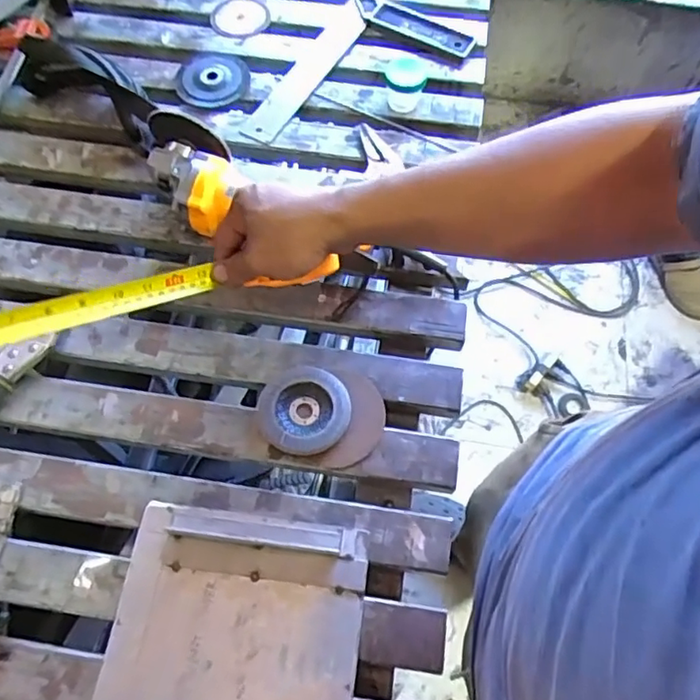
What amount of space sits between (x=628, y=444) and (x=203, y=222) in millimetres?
466

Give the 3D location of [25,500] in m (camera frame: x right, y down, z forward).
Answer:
(-0.288, 0.133, 0.530)

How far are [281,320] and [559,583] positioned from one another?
407 millimetres

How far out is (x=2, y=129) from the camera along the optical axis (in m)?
0.739

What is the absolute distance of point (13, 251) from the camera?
642 mm

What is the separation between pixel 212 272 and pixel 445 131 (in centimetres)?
38.2

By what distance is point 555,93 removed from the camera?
1.840 metres

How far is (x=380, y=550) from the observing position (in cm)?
52.3

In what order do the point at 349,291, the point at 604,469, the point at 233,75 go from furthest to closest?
1. the point at 233,75
2. the point at 349,291
3. the point at 604,469

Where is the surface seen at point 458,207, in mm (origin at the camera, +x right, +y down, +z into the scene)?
(78, -102, 427)

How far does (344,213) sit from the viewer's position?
0.444 m

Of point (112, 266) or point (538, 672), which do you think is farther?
point (112, 266)

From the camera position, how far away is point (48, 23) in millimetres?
781

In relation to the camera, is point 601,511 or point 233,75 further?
point 233,75

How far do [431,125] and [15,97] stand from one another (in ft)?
1.678

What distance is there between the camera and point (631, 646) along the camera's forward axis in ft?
0.837

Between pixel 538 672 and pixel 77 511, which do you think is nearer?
pixel 538 672

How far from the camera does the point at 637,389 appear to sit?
1521 millimetres

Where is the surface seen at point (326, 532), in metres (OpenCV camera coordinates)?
(-0.021, 0.161, 0.527)

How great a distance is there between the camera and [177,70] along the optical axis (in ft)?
2.539

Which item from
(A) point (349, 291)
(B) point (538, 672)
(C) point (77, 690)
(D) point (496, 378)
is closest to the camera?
(B) point (538, 672)

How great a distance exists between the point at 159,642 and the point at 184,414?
19.8 cm

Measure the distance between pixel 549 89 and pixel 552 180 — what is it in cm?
166.4
